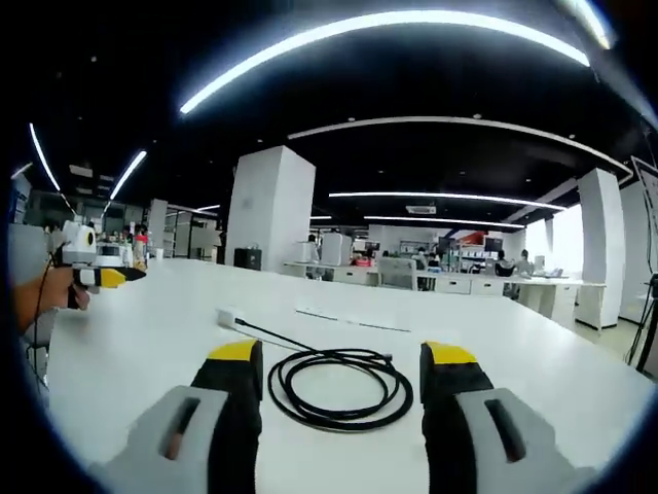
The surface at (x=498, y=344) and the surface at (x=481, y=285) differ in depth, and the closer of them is the surface at (x=498, y=344).
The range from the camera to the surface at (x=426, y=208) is 477 centimeters.
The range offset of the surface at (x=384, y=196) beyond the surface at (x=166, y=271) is 433 centimeters.
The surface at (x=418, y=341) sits 37 centimeters from the camera.
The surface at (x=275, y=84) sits 199 centimeters from the camera.
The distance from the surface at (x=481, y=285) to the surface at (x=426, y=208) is 315 centimeters.
